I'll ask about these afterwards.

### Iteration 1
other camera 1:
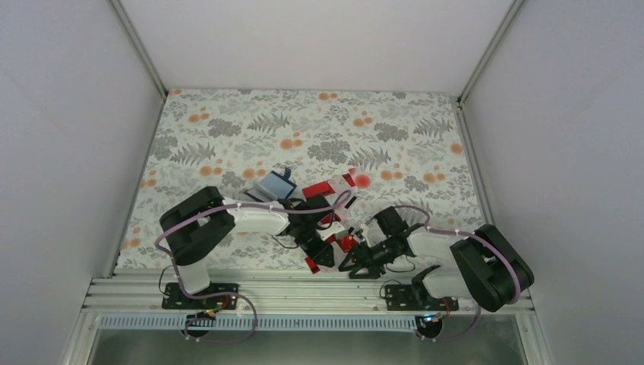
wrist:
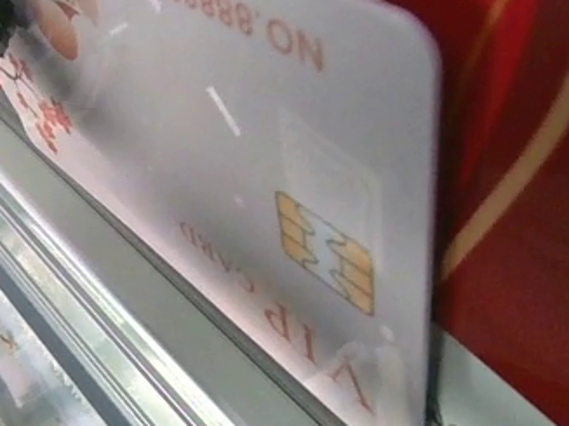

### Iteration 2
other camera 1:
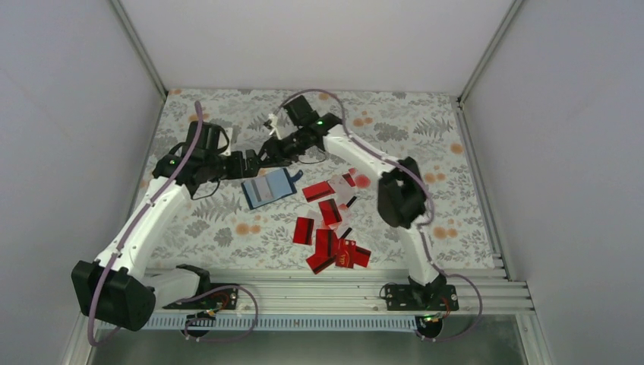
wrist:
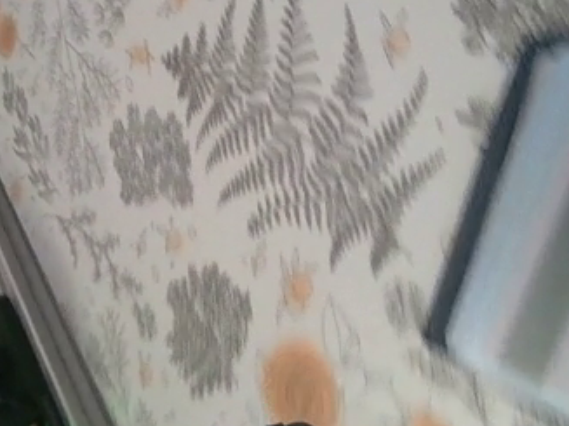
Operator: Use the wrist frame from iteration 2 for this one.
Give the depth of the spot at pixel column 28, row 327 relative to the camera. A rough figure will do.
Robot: The depth is 442 mm.
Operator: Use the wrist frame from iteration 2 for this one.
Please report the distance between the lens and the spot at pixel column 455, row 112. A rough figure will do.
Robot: Somewhere near 259 mm.
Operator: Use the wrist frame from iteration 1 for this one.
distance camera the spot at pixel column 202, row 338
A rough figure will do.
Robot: Estimated at 126 mm.
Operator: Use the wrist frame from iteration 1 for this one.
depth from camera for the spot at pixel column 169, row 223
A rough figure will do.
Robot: About 94 mm.
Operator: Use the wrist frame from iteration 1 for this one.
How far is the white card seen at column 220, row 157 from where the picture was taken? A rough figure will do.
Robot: Somewhere near 73 mm.
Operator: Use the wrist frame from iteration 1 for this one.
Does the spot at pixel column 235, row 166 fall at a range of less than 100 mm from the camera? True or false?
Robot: true
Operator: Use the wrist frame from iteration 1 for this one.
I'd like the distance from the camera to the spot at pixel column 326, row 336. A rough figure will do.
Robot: About 77 mm.
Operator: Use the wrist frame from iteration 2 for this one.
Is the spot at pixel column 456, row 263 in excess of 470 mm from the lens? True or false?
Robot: false
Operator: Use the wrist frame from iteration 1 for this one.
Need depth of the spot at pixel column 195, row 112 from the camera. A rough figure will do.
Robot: 72 mm or so.
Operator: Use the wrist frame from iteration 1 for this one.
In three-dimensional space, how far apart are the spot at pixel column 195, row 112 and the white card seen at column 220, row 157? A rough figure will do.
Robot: Roughly 5 mm.
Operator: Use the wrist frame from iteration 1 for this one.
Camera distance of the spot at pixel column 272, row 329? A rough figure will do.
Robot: The depth is 86 mm.
